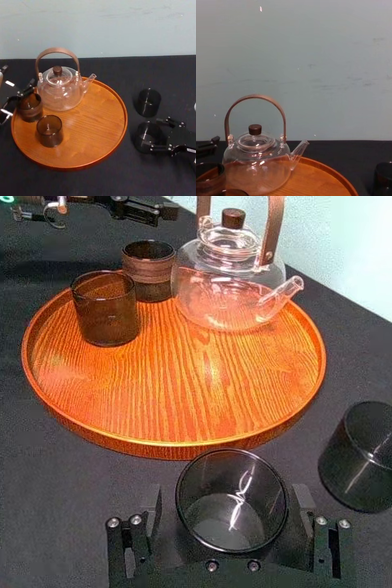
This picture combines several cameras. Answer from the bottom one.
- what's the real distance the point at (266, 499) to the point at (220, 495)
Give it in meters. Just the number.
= 0.033
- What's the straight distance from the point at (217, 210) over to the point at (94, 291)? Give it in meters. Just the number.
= 0.443
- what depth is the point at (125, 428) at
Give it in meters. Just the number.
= 0.282
